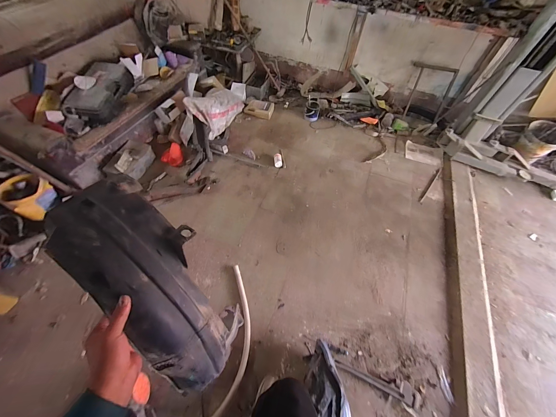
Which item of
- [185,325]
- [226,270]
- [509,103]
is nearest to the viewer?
[185,325]

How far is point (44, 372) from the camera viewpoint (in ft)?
4.58

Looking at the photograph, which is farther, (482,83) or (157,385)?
(482,83)

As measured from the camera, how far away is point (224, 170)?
2126 mm

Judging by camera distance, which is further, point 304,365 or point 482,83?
point 482,83

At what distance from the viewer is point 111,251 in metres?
0.45

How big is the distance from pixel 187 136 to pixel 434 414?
8.346ft

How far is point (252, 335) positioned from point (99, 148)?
1811 millimetres

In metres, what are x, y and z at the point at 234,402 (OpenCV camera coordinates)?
(-0.235, 1.041, 1.266)

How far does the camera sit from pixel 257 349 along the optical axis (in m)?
1.38

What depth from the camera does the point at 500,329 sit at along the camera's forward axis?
1.50m

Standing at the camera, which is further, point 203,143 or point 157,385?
point 203,143

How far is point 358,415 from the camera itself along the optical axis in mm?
1227

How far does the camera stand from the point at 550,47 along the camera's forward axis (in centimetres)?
173.9

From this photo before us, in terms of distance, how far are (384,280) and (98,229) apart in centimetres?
168.0

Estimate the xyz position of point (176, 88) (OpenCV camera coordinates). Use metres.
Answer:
(-1.006, -1.185, 2.332)

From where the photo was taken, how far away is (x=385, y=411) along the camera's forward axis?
4.073ft

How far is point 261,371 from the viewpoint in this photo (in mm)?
1322

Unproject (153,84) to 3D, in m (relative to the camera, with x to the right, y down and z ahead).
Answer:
(-1.207, -1.198, 2.277)

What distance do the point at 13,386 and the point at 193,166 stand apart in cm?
174.1

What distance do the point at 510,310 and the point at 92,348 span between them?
88.38 inches

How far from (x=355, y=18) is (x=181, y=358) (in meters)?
2.75

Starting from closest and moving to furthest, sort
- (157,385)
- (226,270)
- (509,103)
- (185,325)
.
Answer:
(185,325) < (157,385) < (226,270) < (509,103)
